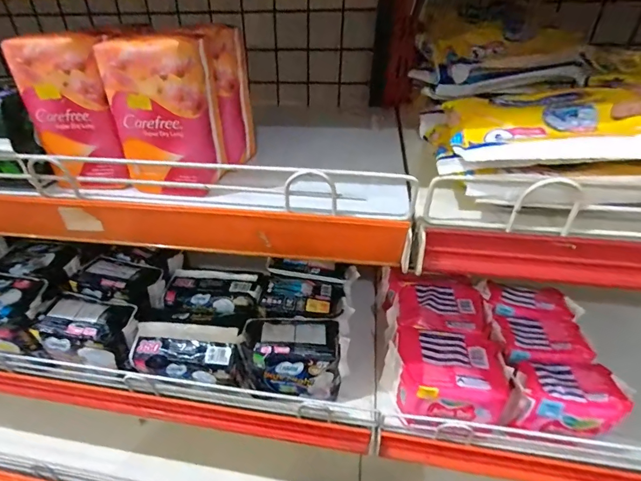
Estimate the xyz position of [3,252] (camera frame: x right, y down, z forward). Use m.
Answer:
(-0.506, 0.019, 0.566)

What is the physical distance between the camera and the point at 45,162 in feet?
1.06

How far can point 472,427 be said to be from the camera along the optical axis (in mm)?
457

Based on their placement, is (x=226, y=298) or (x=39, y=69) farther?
(x=226, y=298)

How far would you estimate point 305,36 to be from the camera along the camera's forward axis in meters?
0.58

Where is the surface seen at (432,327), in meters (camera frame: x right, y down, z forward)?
(0.141, 0.111, 0.502)

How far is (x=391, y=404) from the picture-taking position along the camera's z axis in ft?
1.66

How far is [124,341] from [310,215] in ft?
1.11

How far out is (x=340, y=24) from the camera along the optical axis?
0.56 m

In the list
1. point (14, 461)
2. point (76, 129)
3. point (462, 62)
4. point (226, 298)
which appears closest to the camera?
point (76, 129)

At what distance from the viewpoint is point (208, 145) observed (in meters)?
0.33

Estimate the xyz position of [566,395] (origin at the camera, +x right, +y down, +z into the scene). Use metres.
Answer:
(0.256, 0.163, 0.427)

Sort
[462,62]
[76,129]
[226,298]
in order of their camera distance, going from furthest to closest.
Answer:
[226,298] → [462,62] → [76,129]

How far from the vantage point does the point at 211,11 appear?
0.57 metres

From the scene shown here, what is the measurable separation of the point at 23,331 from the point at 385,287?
50.9 cm

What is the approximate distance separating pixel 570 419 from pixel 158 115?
0.51m

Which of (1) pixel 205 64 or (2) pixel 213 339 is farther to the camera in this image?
(2) pixel 213 339

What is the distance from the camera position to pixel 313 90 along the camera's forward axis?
62.0cm

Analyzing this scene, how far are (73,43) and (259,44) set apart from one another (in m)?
0.34

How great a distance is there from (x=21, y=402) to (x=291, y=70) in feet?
3.00

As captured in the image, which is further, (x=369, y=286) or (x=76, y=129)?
(x=369, y=286)

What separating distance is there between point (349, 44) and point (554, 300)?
18.17 inches

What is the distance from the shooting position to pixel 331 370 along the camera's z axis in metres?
0.48
